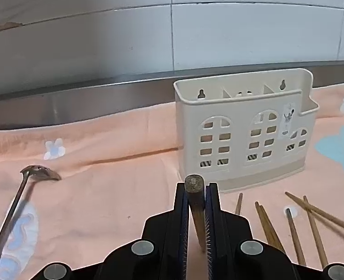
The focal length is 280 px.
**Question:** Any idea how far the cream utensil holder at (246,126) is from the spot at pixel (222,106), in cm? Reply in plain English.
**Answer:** About 4.3 cm, straight-line.

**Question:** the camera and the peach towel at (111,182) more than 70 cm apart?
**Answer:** No.

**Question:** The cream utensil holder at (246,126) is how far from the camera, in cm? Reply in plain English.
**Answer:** About 32.6 cm.

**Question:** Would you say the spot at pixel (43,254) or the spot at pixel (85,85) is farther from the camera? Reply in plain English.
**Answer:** the spot at pixel (85,85)

